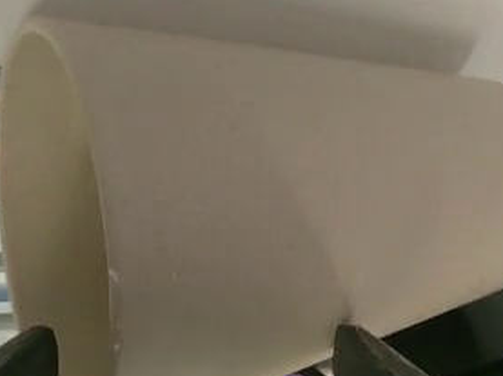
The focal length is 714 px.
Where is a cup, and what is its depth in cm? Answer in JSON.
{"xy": [266, 229], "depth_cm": 12.1}
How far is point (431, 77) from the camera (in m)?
0.170
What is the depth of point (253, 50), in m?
0.145
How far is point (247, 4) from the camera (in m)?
0.167
